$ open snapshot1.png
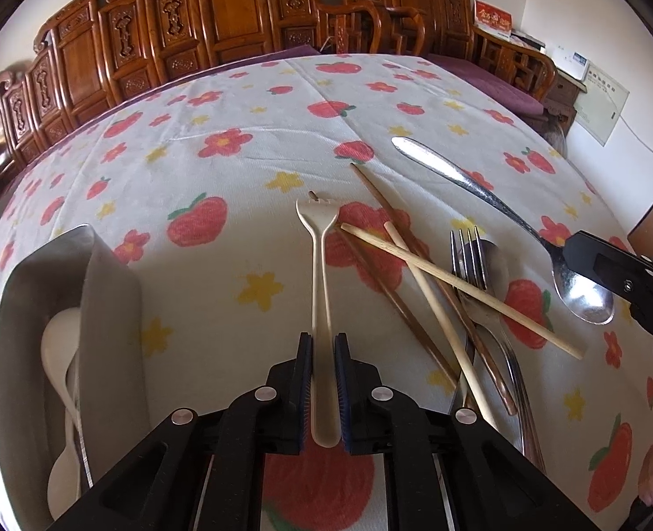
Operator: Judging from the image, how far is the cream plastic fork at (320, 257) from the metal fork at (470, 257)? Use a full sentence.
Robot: From the cream plastic fork at (320, 257) to the metal fork at (470, 257) it is 8.9 centimeters.
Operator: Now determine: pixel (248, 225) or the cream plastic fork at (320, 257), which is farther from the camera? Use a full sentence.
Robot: Out of pixel (248, 225) and the cream plastic fork at (320, 257), the one further from the camera is pixel (248, 225).
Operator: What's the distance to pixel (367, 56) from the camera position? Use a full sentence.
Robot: Pixel (367, 56) lies at roughly 43.9 centimeters from the camera.
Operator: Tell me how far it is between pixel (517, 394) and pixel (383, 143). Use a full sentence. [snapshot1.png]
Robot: The 3D distance between pixel (517, 394) and pixel (383, 143) comes to 22.8 centimeters.
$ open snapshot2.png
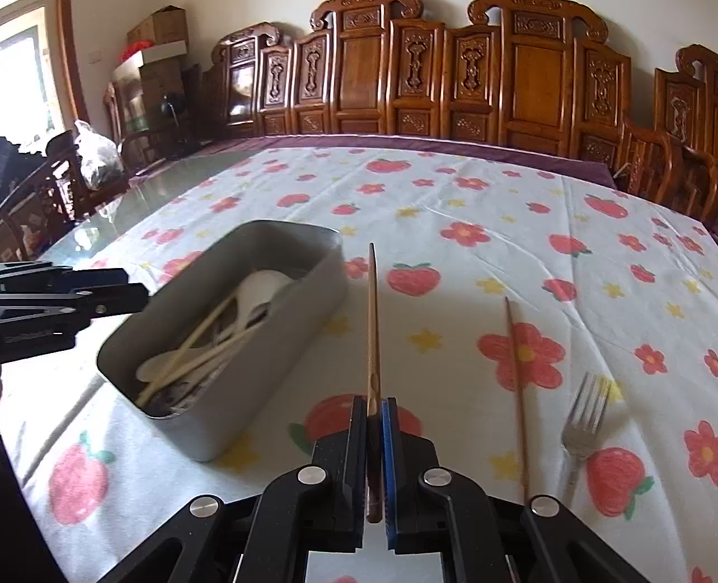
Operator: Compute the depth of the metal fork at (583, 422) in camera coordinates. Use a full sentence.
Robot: The distance from the camera to the metal fork at (583, 422) comes out to 17.7 centimeters.
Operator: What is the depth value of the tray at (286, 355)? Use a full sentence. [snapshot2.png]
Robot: The camera sees the tray at (286, 355) at a depth of 23.7 centimeters.
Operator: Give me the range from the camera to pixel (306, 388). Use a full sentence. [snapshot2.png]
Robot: Along the camera's viewing axis, pixel (306, 388) is 23.1 centimeters out.
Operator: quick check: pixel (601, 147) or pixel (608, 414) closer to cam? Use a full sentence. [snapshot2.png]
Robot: Comparing pixel (601, 147) and pixel (608, 414), the smaller distance from the camera belongs to pixel (608, 414).
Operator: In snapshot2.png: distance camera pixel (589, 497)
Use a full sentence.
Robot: Pixel (589, 497) appears at a camera distance of 14.1 centimeters.
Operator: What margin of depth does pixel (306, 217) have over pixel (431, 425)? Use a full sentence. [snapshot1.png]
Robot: Relative to pixel (431, 425), pixel (306, 217) is further back by 9.7 centimeters.
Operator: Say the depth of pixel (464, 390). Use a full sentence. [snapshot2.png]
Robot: The depth of pixel (464, 390) is 21.7 centimeters.
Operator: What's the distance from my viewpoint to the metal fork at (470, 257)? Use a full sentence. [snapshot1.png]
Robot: From where the picture was taken, the metal fork at (470, 257) is about 14.5 centimeters away.
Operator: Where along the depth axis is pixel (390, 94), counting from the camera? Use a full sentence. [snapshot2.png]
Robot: Pixel (390, 94) is at a depth of 122.1 centimeters.
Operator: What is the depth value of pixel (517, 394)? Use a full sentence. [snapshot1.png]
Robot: Pixel (517, 394) appears at a camera distance of 11.2 centimeters.
